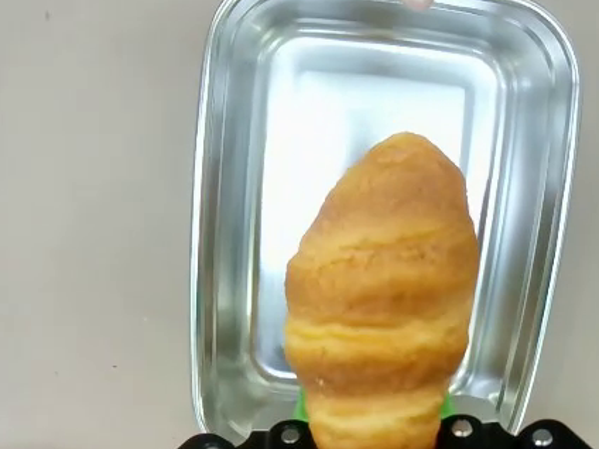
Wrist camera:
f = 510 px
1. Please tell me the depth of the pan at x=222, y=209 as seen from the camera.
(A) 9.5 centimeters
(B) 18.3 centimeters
B
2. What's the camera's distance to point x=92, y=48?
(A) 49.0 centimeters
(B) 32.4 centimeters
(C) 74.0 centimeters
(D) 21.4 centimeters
D
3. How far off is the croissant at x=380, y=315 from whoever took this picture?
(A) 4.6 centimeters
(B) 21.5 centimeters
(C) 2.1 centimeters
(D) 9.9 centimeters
D
